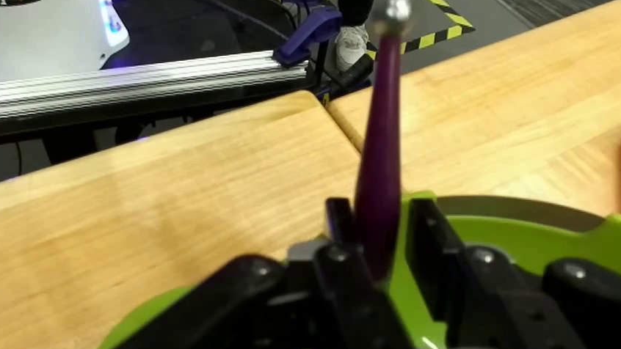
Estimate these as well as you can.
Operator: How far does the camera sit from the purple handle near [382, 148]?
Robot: I'd estimate 0.159 meters.
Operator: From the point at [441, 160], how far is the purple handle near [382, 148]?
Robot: That's roughly 0.168 meters.
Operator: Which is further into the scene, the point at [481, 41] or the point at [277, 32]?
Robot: It would be the point at [481, 41].
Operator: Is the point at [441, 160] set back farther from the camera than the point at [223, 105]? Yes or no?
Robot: no
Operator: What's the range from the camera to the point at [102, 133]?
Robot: 0.644 meters from the camera.
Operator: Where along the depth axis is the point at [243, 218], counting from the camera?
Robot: Looks like 0.275 meters.
